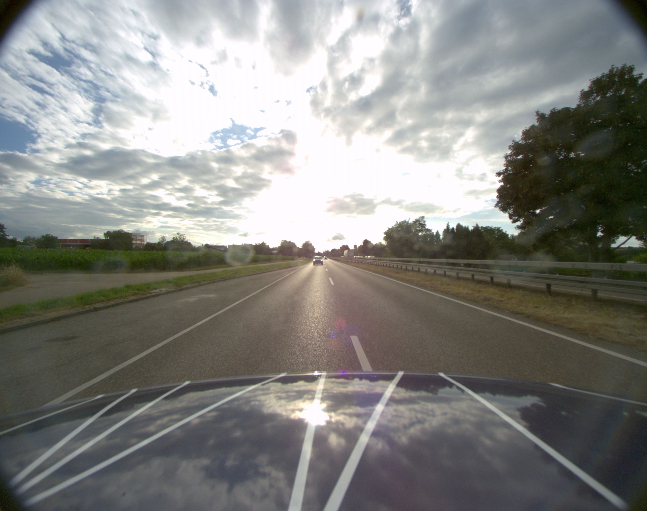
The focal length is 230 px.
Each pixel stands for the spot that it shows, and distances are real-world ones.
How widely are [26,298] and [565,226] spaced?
30.6 meters

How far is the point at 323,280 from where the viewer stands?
15656mm

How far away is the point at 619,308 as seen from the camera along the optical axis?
614cm

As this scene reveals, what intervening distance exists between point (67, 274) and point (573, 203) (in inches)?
1370

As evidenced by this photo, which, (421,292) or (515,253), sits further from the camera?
(515,253)

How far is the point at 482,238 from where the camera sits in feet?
129

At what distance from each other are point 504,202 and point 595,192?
234 inches

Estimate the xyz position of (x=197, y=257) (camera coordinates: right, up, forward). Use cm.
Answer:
(-1419, 8, 2528)

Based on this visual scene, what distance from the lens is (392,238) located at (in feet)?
198

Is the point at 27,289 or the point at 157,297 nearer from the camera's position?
the point at 157,297

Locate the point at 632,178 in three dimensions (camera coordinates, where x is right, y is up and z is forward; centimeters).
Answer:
(1930, 499, 1424)

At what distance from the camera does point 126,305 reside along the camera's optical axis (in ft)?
25.4

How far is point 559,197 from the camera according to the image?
62.4 feet

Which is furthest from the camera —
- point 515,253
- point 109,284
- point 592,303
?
point 515,253

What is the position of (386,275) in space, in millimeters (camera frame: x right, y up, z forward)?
(4486, -1288, 16621)

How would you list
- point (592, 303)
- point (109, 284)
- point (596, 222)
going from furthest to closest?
point (596, 222) > point (109, 284) > point (592, 303)

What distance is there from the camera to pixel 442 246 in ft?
168

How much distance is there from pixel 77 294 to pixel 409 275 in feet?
59.4

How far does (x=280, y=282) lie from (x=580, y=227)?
73.5 ft

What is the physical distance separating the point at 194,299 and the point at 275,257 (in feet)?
176

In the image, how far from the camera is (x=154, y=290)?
9957 mm

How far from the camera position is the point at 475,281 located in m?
12.4

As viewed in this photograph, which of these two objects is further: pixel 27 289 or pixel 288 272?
pixel 288 272
